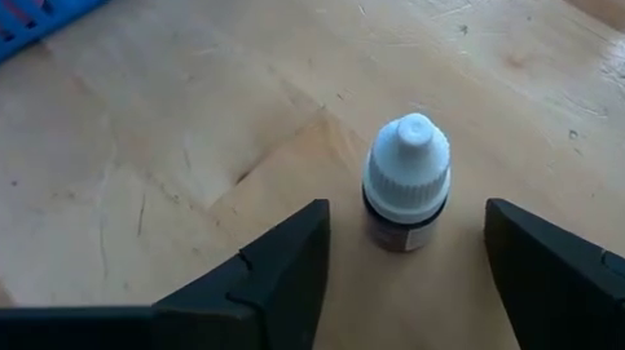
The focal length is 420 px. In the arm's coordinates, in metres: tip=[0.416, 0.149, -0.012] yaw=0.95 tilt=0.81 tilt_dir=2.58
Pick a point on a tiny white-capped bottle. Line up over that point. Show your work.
Tiny white-capped bottle: at (405, 182)
Going straight down, the gripper lands at: (417, 223)
Error right in the picture ~ -0.004 m
Error up in the picture ~ -0.002 m
Picture right, in the arm's axes = (cos(yaw), sin(yaw)) = (cos(0.95), sin(0.95)) = (0.582, 0.813)
Picture up, in the arm's axes = (-sin(yaw), cos(yaw)) = (-0.813, 0.582)
Move = error right * picture right + error up * picture up = -0.004 * (0.582, 0.813) + (-0.002) * (-0.813, 0.582) = (-0.001, -0.004) m
Target = tip + move = (0.416, 0.149) + (-0.001, -0.004) = (0.415, 0.145) m
Distance to move = sqrt((-0.001)**2 + (-0.004)**2) = 0.004 m
Already lined up (within 0.02 m)? 0.004 < 0.02, so yes
